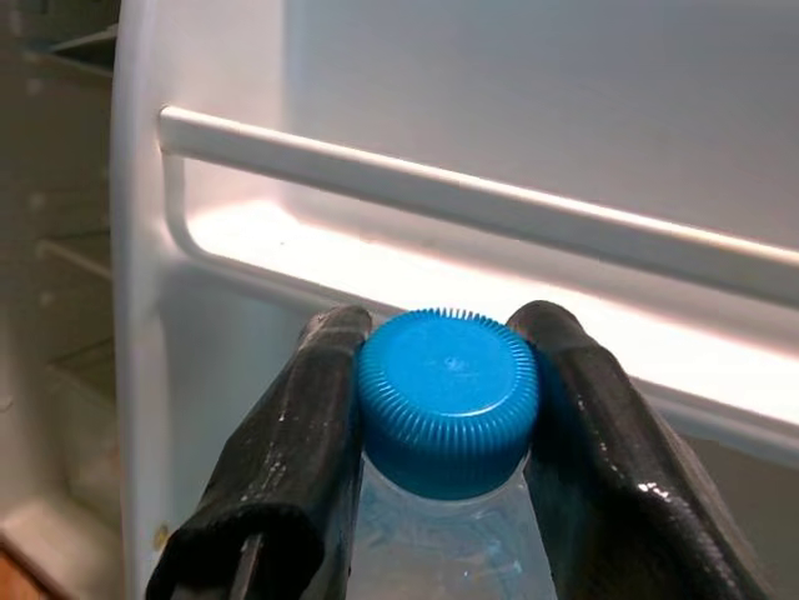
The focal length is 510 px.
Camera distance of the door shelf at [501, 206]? 15.2 cm
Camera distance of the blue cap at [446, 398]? 7.2 cm
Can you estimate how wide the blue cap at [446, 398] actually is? 2.6 cm
